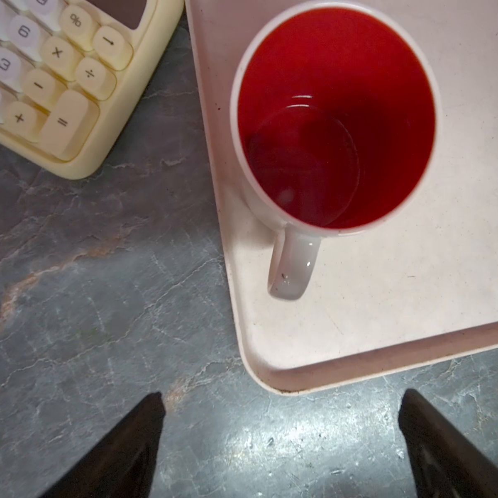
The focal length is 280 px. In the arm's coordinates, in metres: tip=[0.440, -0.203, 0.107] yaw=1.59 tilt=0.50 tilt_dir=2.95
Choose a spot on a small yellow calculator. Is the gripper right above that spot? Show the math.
Small yellow calculator: pixel (15, 64)
Spot straight below the gripper: (263, 333)
Gap right in the picture ≈ -0.131 m
Gap up in the picture ≈ 0.144 m
Picture right, in the arm's axes = (cos(yaw), sin(yaw)) = (cos(1.59), sin(1.59)) = (-0.019, 1.000)
Picture up, in the arm's axes = (-sin(yaw), cos(yaw)) = (-1.000, -0.019)
Move = gap right × picture right + gap up × picture up = -0.131 × (-0.019, 1.000) + 0.144 × (-1.000, -0.019) = (-0.142, -0.134) m
Goal = tip + move = (0.440, -0.203) + (-0.142, -0.134) = (0.298, -0.337) m
Length of the move = √((-0.142)² + (-0.134)²) = 0.195 m
Lined up (within 0.02 m)? 0.195 ≥ 0.02, so no
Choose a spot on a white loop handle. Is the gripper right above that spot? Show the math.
White loop handle: pixel (291, 267)
Spot straight below the gripper: (263, 333)
Gap right in the picture ≈ 0.008 m
Gap up in the picture ≈ 0.044 m
Picture right, in the arm's axes = (cos(yaw), sin(yaw)) = (cos(1.59), sin(1.59)) = (-0.019, 1.000)
Picture up, in the arm's axes = (-sin(yaw), cos(yaw)) = (-1.000, -0.019)
Move = gap right × picture right + gap up × picture up = 0.008 × (-0.019, 1.000) + 0.044 × (-1.000, -0.019) = (-0.044, 0.007) m
Goal = tip + move = (0.440, -0.203) + (-0.044, 0.007) = (0.396, -0.196) m
Length of the move = √((-0.044)² + 0.007²) = 0.045 m
Lined up (within 0.02 m)? 0.045 ≥ 0.02, so no
